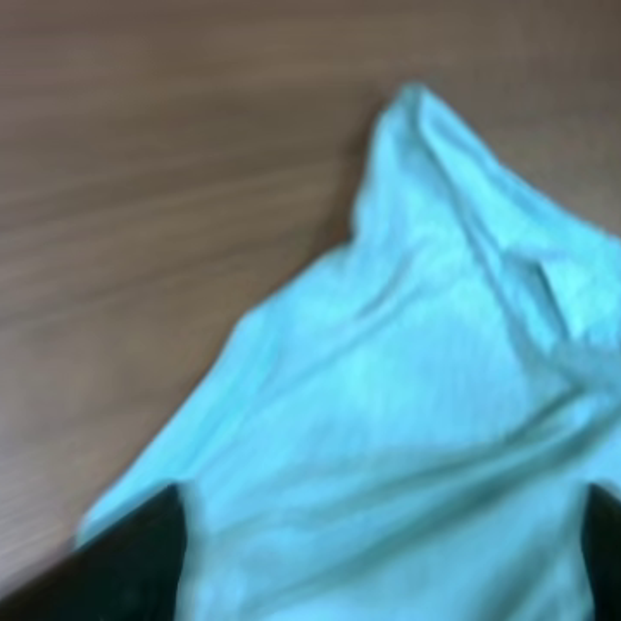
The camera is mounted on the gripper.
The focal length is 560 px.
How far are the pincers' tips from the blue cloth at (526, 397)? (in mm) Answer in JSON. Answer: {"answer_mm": 256}
